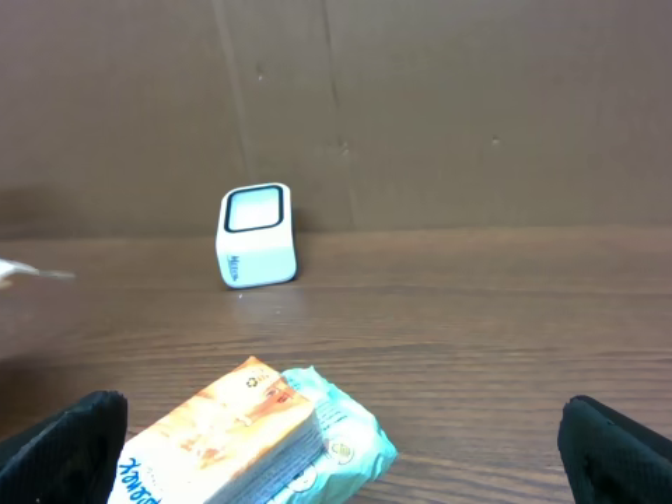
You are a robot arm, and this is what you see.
Q1. How far into the scene is the spot at pixel (x=223, y=286), counting from the camera?
A1. 55.4 cm

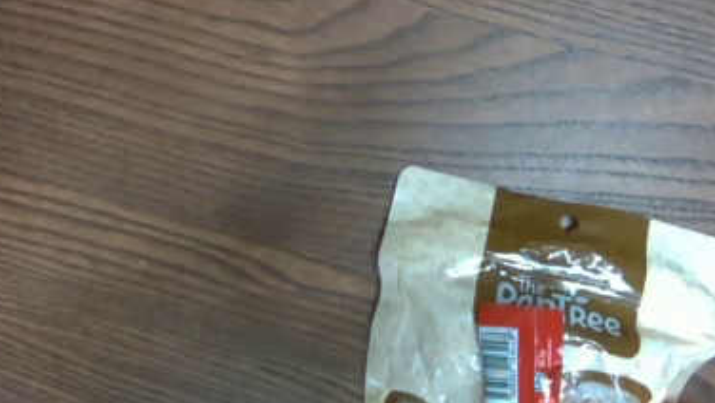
Q2. How far into the scene is the spot at pixel (x=577, y=369), counting from the camera?
A2. 24.5 cm

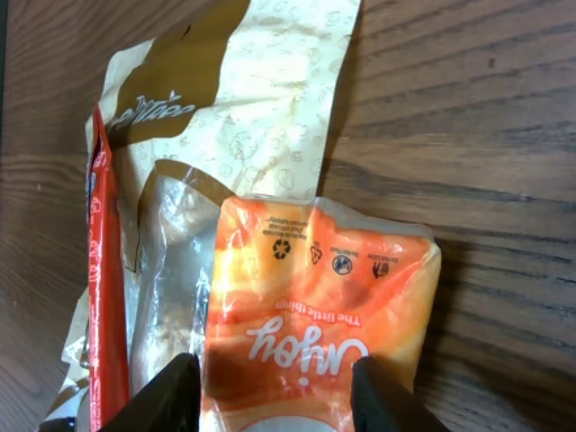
Q3. How far into the scene is the spot at pixel (x=428, y=17), counting from the camera?
A3. 11.2 cm

